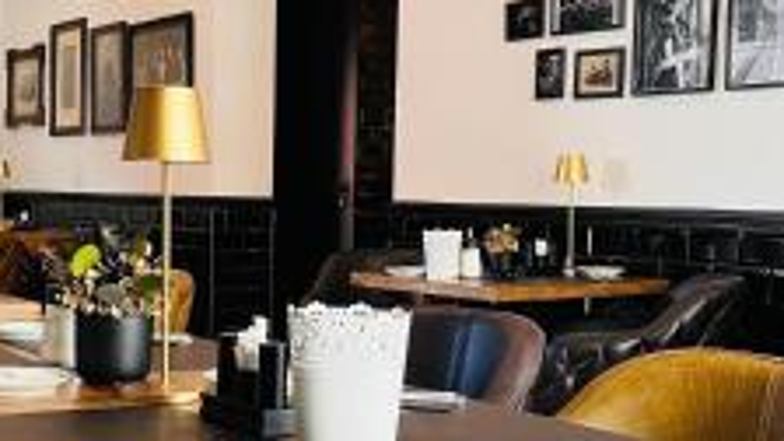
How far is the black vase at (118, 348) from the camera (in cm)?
219.3
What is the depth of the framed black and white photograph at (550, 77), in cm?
566.4
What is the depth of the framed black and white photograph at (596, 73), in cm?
541.4
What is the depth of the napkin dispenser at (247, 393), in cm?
182.4
